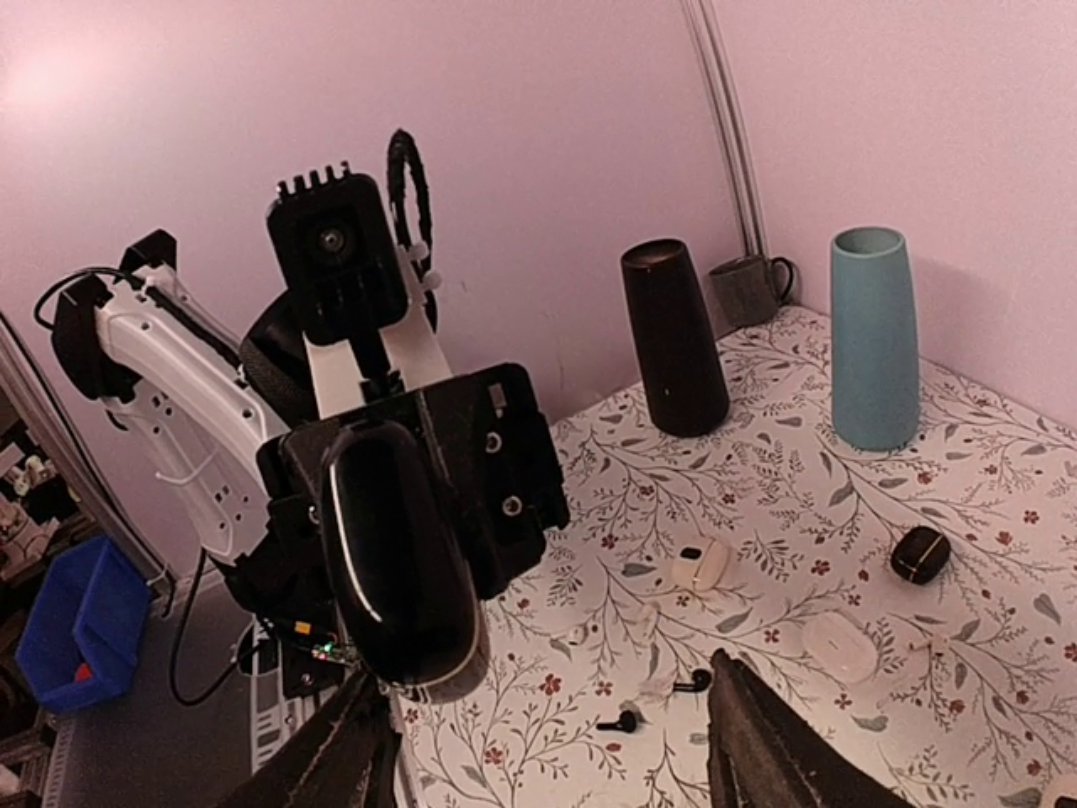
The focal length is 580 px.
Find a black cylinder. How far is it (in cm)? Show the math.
Position in the image: (685, 391)
Edges: (636, 348), (708, 330)
Span in pixels = √((708 − 636)² + (348 − 330)²) = 74 px
Physical span ≈ 8.0 cm
Distance from the camera = focal length × physical span / span in pixels = 580 × 8.0 / 74 = 62.7 cm
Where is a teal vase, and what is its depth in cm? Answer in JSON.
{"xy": [872, 307], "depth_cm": 43.9}
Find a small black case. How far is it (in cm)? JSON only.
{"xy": [917, 559], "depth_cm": 38.0}
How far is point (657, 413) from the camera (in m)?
0.652
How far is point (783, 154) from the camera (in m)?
0.682
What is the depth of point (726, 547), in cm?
48.1
